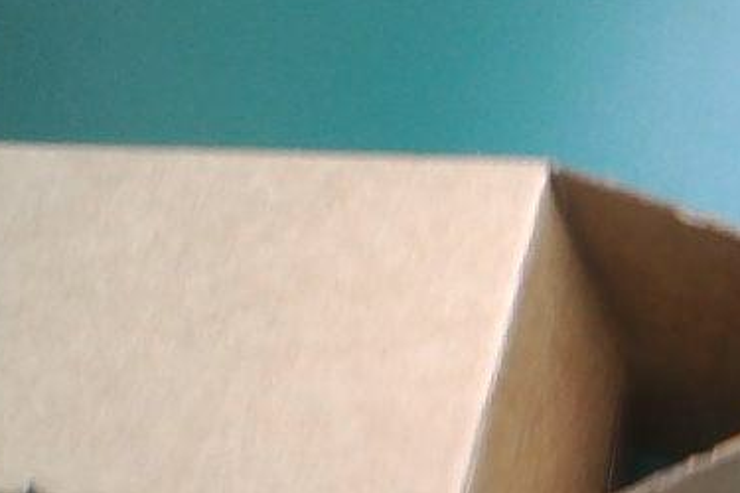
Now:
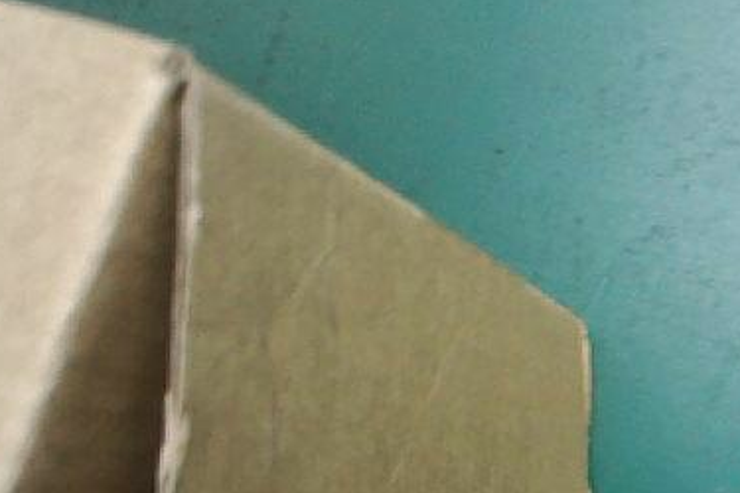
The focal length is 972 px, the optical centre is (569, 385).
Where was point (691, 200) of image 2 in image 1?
hidden
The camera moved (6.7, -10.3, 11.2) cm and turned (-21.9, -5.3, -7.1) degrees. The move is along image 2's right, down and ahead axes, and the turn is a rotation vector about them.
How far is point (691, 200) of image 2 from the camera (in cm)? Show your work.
In image 1: hidden, so can't triangulate
Depth by eye: about 26.9 cm
